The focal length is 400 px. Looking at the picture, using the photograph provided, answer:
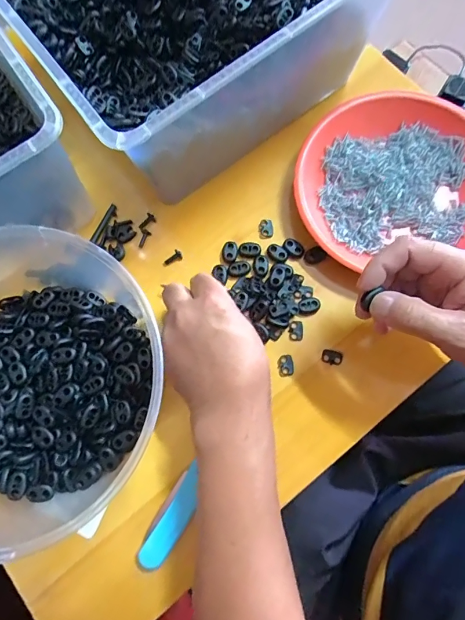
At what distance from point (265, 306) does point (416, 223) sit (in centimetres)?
16.8

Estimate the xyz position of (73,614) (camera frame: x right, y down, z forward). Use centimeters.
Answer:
(-13.0, 25.1, 33.0)

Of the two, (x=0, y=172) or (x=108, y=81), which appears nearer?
(x=0, y=172)

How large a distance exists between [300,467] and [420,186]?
0.935 feet

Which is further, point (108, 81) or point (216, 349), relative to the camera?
point (108, 81)

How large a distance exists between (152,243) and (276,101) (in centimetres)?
23.1

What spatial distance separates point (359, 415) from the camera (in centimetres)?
35.5

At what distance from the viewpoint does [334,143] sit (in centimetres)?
39.8

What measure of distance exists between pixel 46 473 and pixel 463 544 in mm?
320

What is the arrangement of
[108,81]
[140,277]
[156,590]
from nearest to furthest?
[156,590] → [108,81] → [140,277]

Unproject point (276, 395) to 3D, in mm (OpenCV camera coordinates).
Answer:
(40, 78, 364)

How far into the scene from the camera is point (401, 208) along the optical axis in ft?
1.266

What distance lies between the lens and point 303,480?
0.346 meters

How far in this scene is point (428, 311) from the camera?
271 millimetres

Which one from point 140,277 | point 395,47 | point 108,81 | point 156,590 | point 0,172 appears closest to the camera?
point 0,172

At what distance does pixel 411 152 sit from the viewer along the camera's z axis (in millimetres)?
391

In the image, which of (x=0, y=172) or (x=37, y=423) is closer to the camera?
(x=0, y=172)

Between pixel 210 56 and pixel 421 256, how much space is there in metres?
0.280

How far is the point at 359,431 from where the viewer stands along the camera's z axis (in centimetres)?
35.2

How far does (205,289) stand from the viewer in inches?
12.30

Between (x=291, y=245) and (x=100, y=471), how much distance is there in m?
0.266

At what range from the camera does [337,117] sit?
39.8 cm

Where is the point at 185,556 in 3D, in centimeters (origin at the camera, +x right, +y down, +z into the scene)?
(-3.8, 20.3, 33.0)
